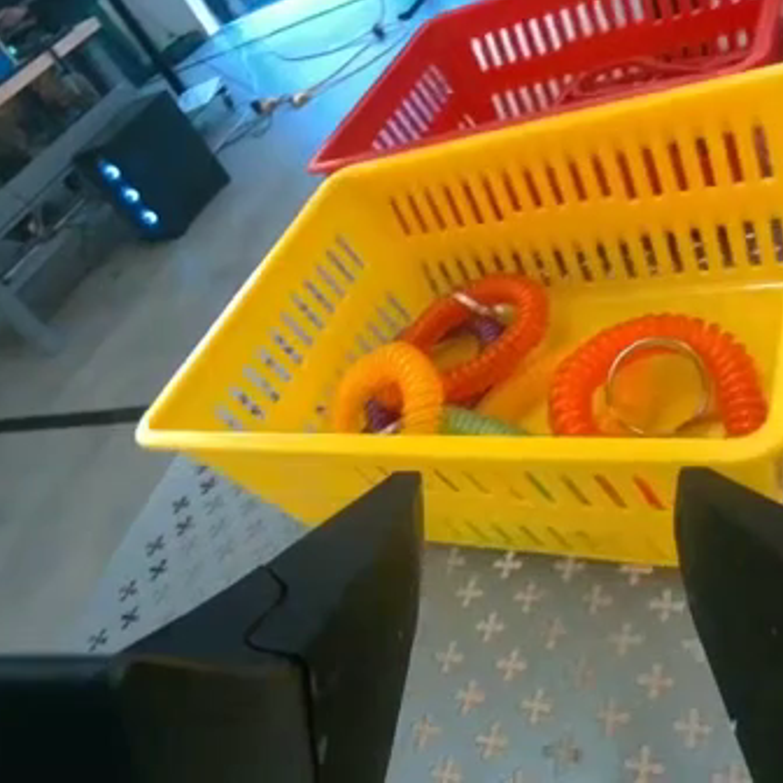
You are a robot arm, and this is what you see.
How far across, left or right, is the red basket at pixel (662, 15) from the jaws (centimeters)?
right: 5.3
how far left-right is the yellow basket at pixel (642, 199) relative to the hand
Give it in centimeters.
right: 3.1
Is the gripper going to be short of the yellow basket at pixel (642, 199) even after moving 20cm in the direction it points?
No.
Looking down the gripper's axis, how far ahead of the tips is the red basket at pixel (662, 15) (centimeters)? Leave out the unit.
20.9
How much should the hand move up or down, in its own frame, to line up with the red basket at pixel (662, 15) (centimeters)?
up: 8.4
